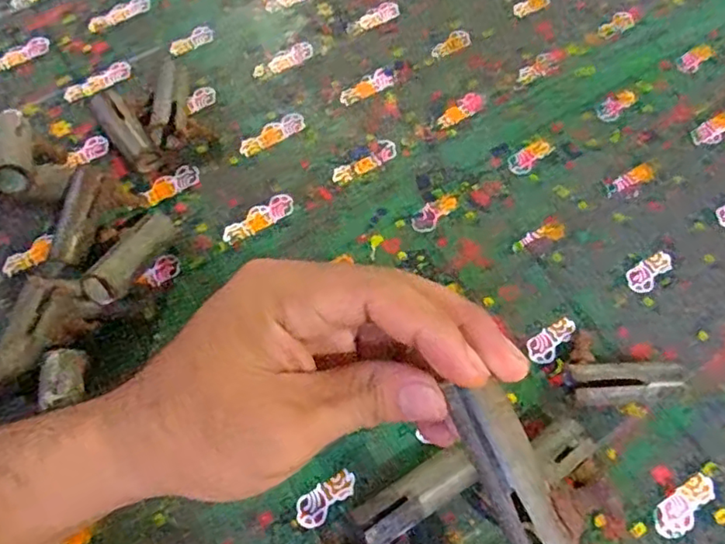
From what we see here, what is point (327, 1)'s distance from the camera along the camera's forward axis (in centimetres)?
45.0

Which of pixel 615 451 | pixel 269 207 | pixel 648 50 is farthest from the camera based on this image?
pixel 648 50

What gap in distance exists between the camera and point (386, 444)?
31.1 cm

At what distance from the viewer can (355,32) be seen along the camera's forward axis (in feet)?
1.43

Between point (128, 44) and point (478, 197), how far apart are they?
0.27 meters

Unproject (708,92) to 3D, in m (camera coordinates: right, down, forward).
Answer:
(0.244, -0.127, 0.417)

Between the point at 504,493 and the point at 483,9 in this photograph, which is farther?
the point at 483,9

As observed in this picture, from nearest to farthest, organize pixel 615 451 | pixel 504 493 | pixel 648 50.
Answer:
pixel 504 493 < pixel 615 451 < pixel 648 50

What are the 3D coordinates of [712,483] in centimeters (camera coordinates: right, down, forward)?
(17.9, 10.8, 30.3)

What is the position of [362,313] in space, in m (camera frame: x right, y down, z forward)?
(0.000, 0.014, 0.201)

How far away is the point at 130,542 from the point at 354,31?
1.173ft

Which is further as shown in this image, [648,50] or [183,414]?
[648,50]

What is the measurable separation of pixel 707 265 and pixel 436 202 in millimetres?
168

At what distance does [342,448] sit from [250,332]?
0.13 metres

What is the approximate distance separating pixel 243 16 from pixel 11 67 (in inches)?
6.55

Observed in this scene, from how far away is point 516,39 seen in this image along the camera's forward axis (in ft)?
1.43

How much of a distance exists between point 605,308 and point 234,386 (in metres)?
0.23

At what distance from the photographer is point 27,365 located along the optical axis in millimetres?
306

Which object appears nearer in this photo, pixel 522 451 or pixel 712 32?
pixel 522 451

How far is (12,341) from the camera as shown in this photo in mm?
304

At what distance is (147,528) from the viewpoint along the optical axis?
292 millimetres

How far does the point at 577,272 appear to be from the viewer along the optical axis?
0.36m

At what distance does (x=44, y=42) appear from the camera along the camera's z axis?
0.43 m
